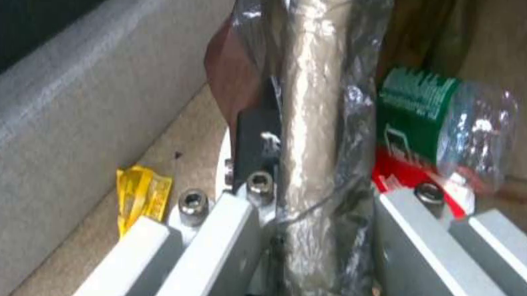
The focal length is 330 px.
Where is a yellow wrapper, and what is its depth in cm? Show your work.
Position in the image: (142, 189)
Opposite edges: (118, 201), (167, 200)
Apparent size = sqrt((167 - 118)^2 + (201 - 200)^2) = 49 px
Physical size: about 5.9 cm
Depth = focal length * physical size / apparent size = 330 * 5.9 / 49 = 39.7 cm
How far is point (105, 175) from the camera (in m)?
0.395
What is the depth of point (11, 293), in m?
0.389
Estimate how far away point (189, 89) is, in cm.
44.3
